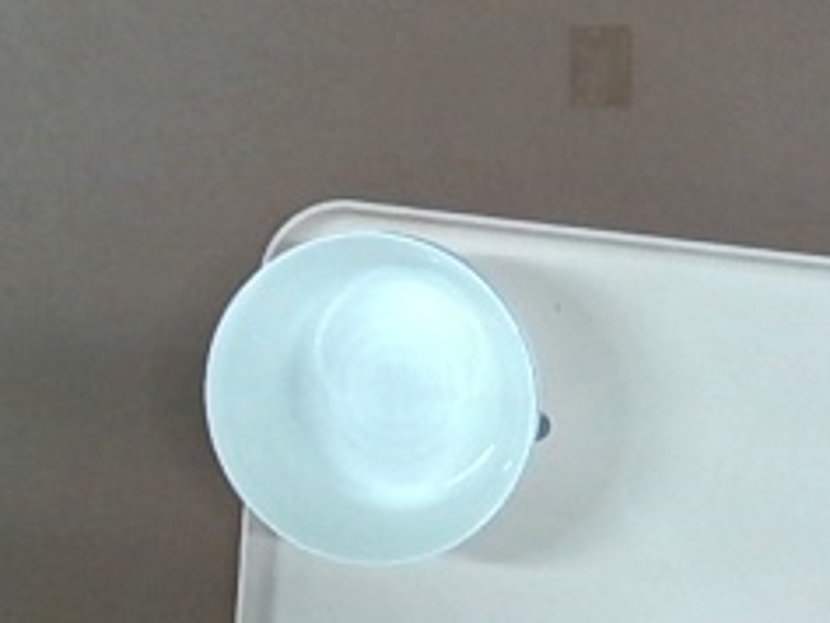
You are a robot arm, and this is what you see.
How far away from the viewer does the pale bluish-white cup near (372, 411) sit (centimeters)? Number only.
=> 52.6
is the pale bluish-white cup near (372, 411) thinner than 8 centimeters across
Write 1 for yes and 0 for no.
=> 0
